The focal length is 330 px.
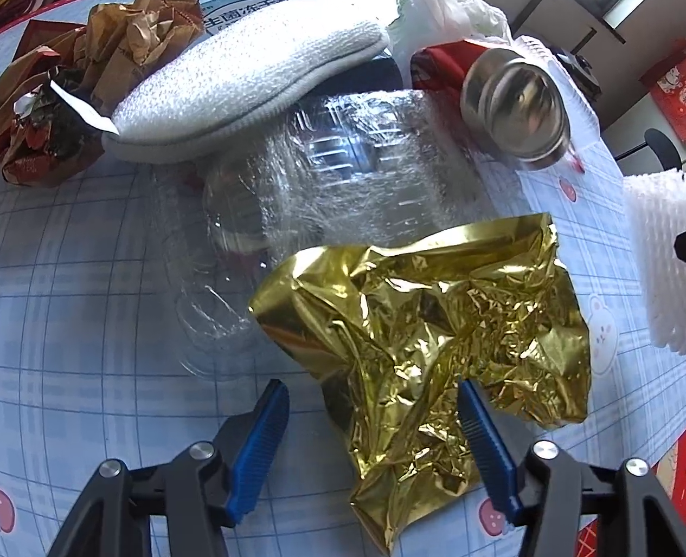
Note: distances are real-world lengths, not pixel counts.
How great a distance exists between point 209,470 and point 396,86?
20.8 centimetres

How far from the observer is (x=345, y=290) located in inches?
3.96

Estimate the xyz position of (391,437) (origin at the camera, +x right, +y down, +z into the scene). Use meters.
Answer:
(0.015, 0.051, 0.097)

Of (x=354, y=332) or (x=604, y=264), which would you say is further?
(x=604, y=264)

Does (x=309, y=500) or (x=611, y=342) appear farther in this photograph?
(x=611, y=342)

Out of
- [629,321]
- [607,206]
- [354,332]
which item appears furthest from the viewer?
[607,206]

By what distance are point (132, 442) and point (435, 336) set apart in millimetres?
125

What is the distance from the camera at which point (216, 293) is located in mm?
109

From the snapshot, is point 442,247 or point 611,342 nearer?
point 442,247

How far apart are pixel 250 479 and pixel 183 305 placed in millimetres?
62

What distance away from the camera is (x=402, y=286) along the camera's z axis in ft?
0.363

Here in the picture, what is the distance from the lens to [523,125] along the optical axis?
124mm

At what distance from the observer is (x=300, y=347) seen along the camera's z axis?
9.5 centimetres

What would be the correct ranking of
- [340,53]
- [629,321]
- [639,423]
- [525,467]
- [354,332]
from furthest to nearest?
[629,321] > [639,423] > [340,53] > [354,332] > [525,467]

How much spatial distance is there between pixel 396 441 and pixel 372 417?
0.041 ft

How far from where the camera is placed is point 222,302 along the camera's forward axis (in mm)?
109

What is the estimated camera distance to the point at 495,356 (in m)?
0.123

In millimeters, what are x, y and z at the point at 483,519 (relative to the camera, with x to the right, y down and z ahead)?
(66, 117, 120)

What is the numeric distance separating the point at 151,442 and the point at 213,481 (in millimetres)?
61

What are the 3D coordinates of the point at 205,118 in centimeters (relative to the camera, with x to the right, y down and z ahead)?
(-4.6, -5.3, 9.4)

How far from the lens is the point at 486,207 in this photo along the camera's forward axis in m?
0.136

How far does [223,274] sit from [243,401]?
5.0 cm

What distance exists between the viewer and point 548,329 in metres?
0.129
